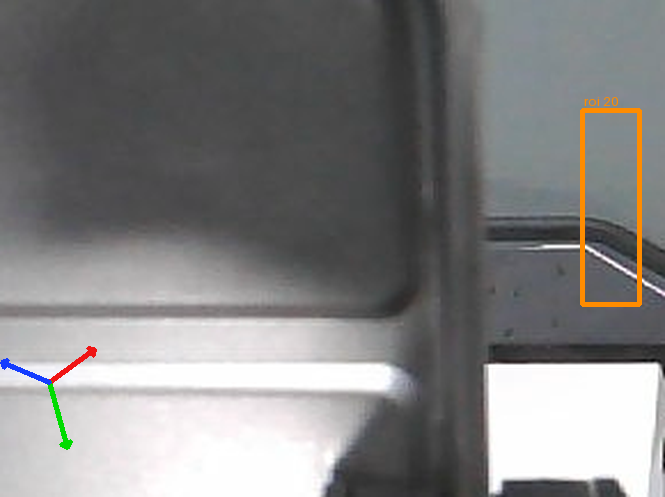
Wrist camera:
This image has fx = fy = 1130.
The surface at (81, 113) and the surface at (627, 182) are 964mm apart.
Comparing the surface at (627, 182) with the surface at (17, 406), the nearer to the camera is the surface at (17, 406).
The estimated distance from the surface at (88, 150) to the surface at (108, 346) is 23mm.
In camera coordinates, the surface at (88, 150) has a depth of 128mm.
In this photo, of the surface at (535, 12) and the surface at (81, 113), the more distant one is the surface at (535, 12).
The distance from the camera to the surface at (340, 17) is 119mm.
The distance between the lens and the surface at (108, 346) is 133mm.
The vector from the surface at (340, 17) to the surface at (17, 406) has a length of 58mm.
